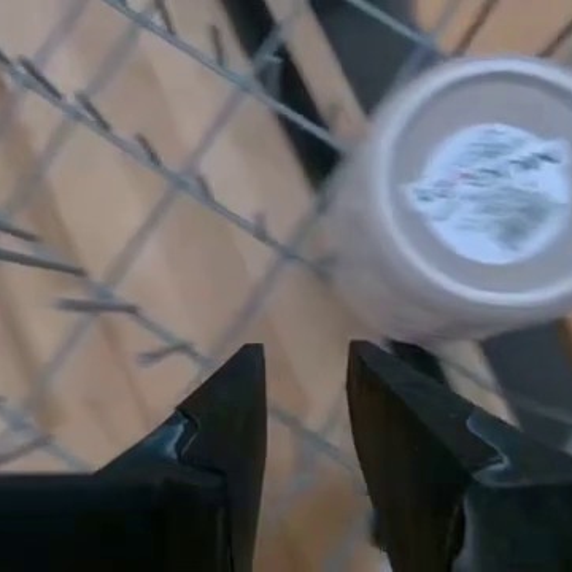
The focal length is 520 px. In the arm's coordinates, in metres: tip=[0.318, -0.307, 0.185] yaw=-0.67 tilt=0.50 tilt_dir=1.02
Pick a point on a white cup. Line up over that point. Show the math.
White cup: at (490, 194)
Spot straight below the gripper: (289, 364)
Offset right in the image ~ 0.059 m
Offset up in the image ~ 0.052 m
Image right, in the arm's axes = (cos(yaw), sin(yaw)) = (cos(-0.67), sin(-0.67)) = (0.784, -0.621)
Image up, in the arm's axes = (-sin(yaw), cos(yaw)) = (0.621, 0.784)
Move = offset right * image right + offset up * image up = 0.059 * (0.784, -0.621) + 0.052 * (0.621, 0.784) = (0.079, 0.004) m
New position = tip + move = (0.318, -0.307) + (0.079, 0.004) = (0.397, -0.303) m
Distance to move = sqrt(0.079**2 + 0.004**2) = 0.079 m
Lined up to begin with (within 0.02 m)? 0.079 >= 0.02, so no
